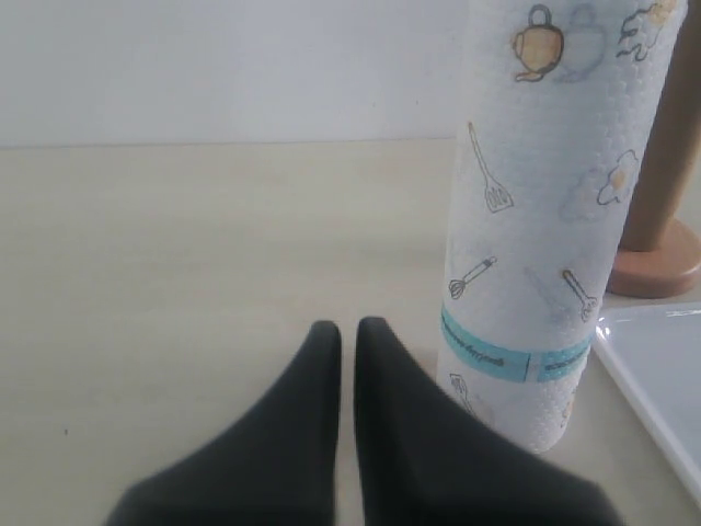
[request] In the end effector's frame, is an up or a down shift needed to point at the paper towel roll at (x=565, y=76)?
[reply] Up
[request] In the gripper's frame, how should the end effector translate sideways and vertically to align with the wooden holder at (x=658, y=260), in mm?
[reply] Right: 240 millimetres, then down: 93 millimetres
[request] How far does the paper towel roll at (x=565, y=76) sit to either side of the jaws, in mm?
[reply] Right: 75 millimetres
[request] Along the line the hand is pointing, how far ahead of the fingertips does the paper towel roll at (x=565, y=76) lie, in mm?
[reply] 99 millimetres
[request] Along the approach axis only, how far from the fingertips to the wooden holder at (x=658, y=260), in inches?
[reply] 11.4 inches
